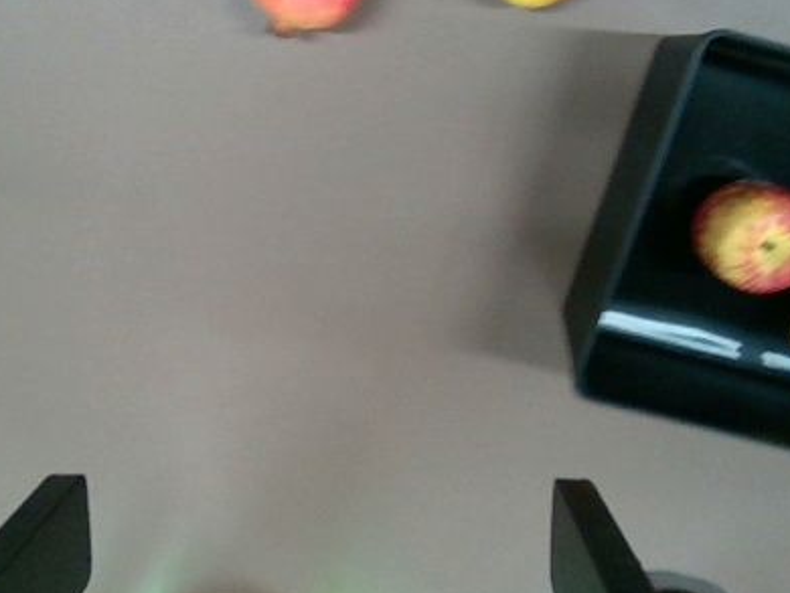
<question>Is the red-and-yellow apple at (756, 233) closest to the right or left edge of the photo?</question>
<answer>right</answer>
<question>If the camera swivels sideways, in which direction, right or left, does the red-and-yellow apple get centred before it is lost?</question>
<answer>right</answer>
